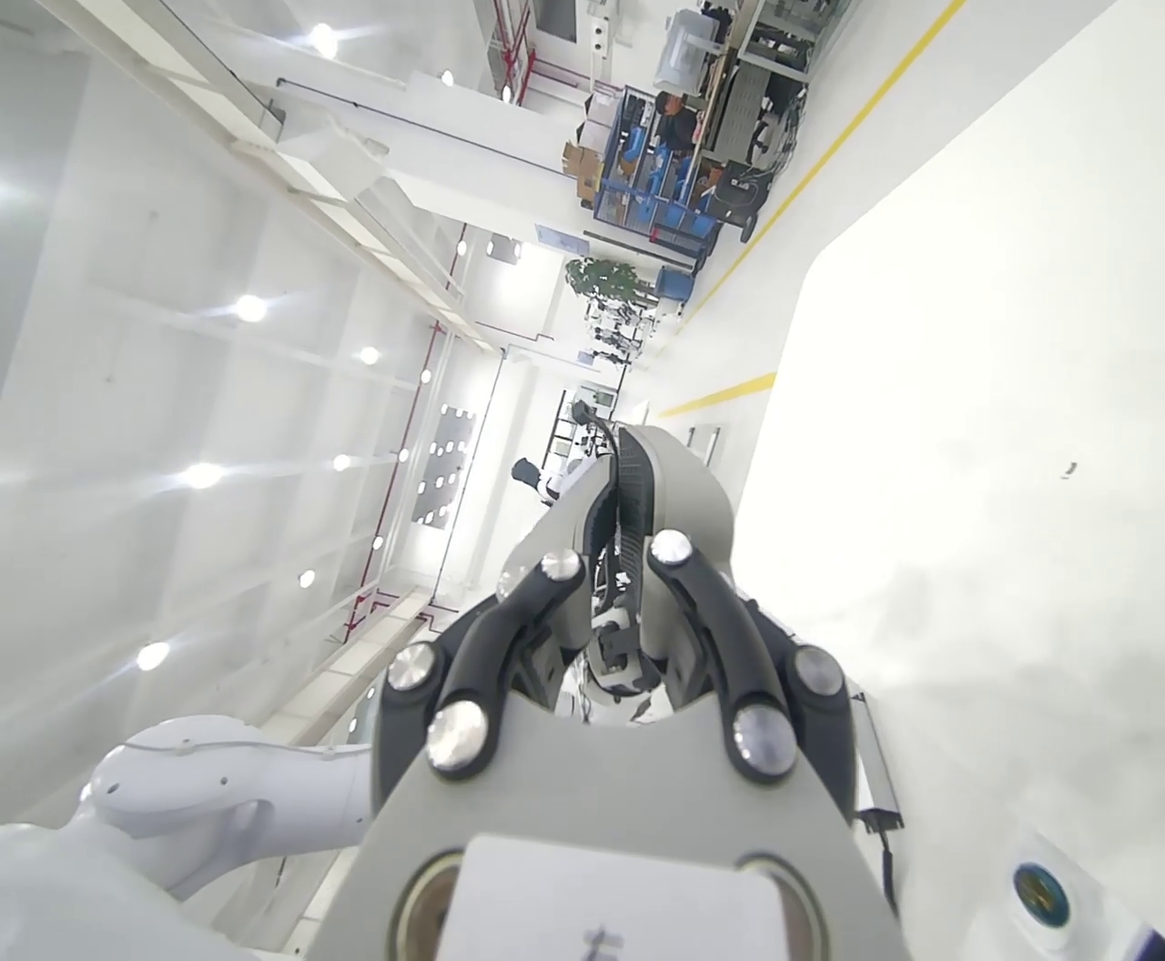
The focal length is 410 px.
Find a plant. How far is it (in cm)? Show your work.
Pixel: (592, 278)
Edges: (566, 275), (639, 282)
Apparent size = sqrt((639 - 566)**2 + (282 - 275)**2) = 73 px
Actual size ~ 95.5 cm
Depth = focal length * actual size / apparent size = 410 * 95.5 / 73 = 536.4 cm
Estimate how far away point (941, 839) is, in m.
0.270
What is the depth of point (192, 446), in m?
3.947
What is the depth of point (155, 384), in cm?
357.8
